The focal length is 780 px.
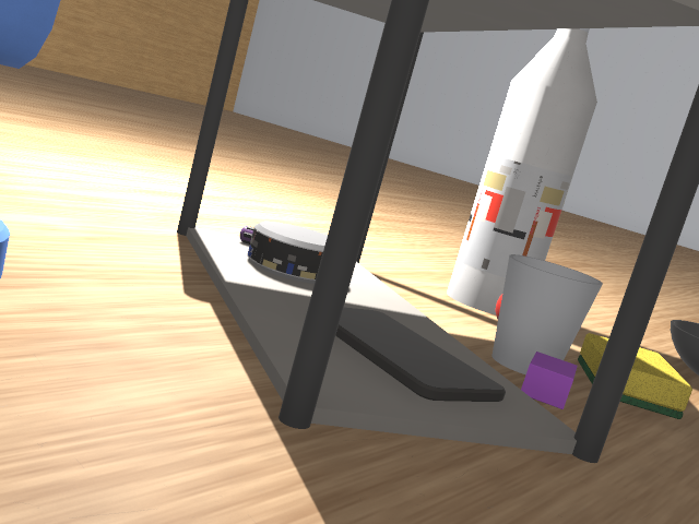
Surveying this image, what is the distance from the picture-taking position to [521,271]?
605 millimetres

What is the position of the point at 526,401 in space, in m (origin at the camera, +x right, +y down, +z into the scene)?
(0.116, 0.091, 0.517)

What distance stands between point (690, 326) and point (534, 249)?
7.54 inches

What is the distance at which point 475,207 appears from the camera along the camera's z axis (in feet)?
2.701

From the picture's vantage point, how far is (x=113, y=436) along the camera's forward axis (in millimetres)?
331

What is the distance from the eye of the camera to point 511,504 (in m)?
0.377

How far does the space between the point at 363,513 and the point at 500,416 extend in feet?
0.550

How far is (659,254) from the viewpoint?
441 mm

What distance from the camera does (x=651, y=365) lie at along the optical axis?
0.642 meters

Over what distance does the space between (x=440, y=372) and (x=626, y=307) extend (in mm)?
118

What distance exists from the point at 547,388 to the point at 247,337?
8.41 inches

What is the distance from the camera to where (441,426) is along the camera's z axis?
1.419 feet

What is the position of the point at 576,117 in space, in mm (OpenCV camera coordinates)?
(222, -142, 776)

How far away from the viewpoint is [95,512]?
27.3cm

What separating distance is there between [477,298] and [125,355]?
464 mm

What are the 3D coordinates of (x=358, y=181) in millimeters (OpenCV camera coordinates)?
(4, -38, 370)

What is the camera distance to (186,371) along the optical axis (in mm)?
426
